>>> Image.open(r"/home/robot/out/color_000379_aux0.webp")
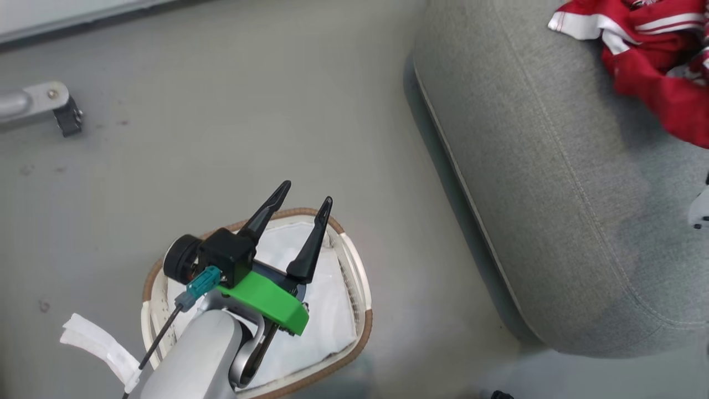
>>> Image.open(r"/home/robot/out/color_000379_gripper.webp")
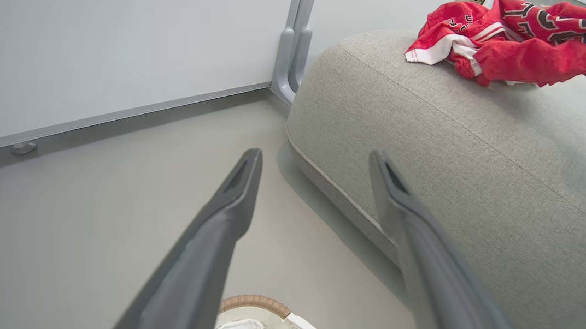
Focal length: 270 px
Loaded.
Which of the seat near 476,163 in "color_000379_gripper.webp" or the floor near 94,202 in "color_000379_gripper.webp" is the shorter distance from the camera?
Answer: the seat
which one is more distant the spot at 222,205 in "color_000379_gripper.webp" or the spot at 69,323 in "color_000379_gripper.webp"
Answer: the spot at 69,323 in "color_000379_gripper.webp"
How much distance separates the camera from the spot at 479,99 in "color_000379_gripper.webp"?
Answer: 359 millimeters
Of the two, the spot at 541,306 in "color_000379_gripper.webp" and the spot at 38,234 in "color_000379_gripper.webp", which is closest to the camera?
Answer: the spot at 541,306 in "color_000379_gripper.webp"
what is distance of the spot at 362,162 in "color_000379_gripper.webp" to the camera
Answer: 432 millimeters
